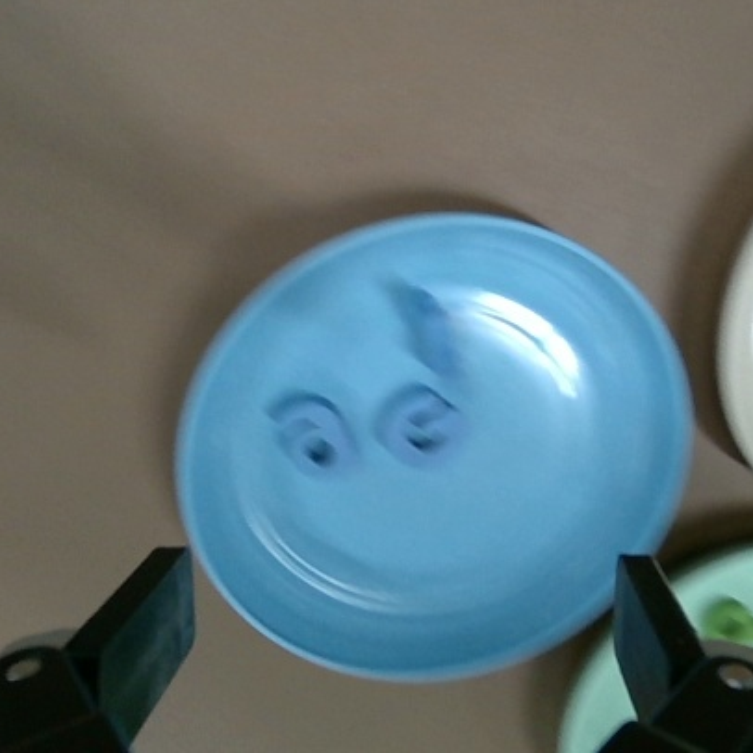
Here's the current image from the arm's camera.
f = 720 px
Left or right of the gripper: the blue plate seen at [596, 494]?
right
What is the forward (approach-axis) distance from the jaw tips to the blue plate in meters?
0.147 m
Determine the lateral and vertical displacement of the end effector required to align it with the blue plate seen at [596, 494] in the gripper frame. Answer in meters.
0.073 m right, 0.029 m down
